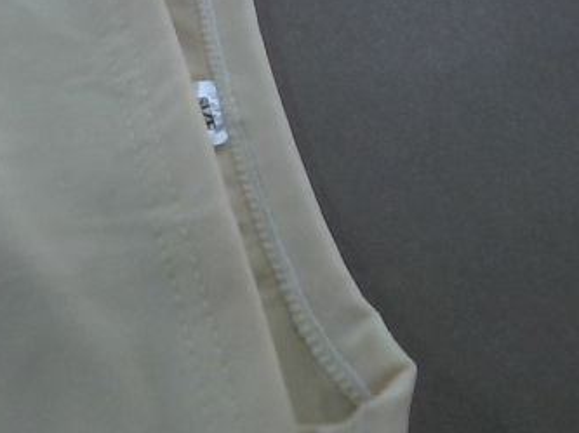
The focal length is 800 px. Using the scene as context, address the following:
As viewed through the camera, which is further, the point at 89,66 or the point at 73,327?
the point at 89,66

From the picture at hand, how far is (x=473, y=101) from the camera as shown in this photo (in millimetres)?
206

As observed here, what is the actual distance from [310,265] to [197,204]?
0.101 feet

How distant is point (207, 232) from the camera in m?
0.19

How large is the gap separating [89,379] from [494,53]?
0.427ft

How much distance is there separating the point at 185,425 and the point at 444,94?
0.10m

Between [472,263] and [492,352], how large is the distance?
0.02 metres

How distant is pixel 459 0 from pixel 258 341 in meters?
0.11

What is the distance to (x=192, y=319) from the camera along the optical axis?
182 millimetres

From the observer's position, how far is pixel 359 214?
19.6 cm

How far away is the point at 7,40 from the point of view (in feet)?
0.71

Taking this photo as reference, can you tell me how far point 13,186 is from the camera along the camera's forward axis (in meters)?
0.20

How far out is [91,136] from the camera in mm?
202

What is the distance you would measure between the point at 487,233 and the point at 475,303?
1.7 cm

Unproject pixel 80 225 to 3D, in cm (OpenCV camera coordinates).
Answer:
(-5.0, 0.2, 19.3)

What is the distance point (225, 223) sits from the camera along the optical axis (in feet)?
0.62

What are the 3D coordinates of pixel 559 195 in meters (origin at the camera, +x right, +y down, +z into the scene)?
(0.064, -0.005, 0.194)

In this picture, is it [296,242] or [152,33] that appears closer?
[296,242]

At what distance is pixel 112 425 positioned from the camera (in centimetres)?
17.4

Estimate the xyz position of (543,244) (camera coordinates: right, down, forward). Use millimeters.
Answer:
(59, 6, 190)
